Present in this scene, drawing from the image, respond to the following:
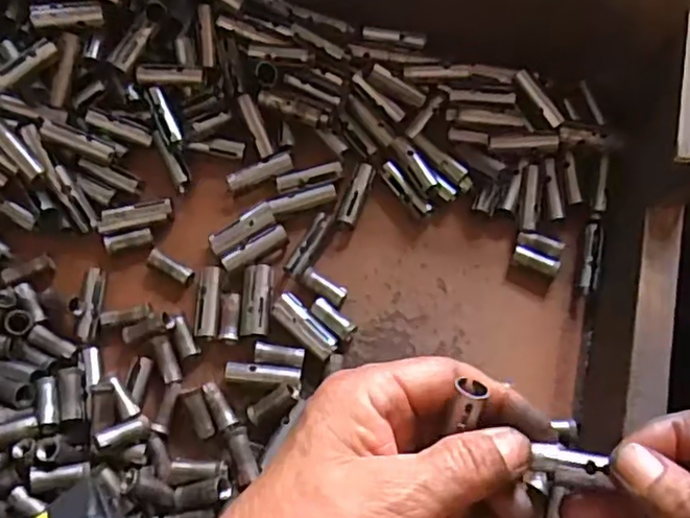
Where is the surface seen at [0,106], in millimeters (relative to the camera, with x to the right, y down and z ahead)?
(-185, -82, 356)

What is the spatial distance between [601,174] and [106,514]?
291 millimetres

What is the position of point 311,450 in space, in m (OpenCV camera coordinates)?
(-0.011, 0.061, 0.213)

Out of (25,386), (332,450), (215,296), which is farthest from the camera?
(215,296)

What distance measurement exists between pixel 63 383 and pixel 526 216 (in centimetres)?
24.8

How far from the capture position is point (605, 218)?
35.2 cm

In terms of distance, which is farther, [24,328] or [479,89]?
[479,89]

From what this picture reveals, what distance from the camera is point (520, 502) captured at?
22.8cm

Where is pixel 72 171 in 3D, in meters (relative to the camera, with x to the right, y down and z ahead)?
(-0.147, -0.047, 0.356)

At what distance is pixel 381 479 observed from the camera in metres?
0.205

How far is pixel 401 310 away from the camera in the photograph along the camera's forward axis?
346mm

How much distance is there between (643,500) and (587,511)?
0.024 meters

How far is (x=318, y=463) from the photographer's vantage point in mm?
209

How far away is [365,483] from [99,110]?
0.264 m

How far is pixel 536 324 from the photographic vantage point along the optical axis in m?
0.344

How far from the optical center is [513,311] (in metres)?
0.347

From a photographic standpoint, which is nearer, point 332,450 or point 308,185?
point 332,450

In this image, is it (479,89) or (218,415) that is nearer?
(218,415)

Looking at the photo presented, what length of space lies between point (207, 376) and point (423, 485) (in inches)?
6.18

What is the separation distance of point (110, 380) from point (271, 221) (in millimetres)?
113

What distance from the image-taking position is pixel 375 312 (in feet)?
1.136

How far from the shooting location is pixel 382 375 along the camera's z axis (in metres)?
0.232

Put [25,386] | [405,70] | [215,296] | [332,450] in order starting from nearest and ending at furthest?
[332,450] < [25,386] < [215,296] < [405,70]
